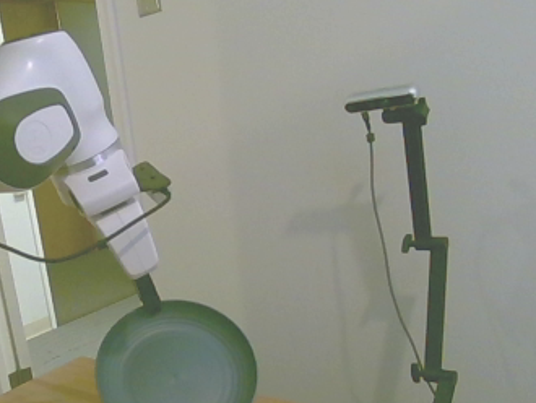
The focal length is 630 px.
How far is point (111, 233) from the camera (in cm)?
65.0
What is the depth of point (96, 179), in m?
0.659
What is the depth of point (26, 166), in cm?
58.8
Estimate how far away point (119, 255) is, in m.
0.658
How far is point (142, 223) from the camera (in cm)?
65.5
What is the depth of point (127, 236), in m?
0.654
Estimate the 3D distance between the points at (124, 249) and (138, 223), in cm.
3.1
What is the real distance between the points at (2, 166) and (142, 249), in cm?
16.5
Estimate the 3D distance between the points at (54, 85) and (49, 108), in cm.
3.7
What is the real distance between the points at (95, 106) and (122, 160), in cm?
6.1
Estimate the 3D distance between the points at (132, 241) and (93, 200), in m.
0.058
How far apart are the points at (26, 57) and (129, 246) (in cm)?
20.8
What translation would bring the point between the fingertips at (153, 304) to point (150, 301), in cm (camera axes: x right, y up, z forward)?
-0.4, 0.4, -1.4
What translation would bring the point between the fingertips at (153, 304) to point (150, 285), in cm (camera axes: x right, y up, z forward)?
-0.3, 2.5, -2.7
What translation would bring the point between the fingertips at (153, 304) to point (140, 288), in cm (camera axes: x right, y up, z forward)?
-1.5, 2.1, -3.0
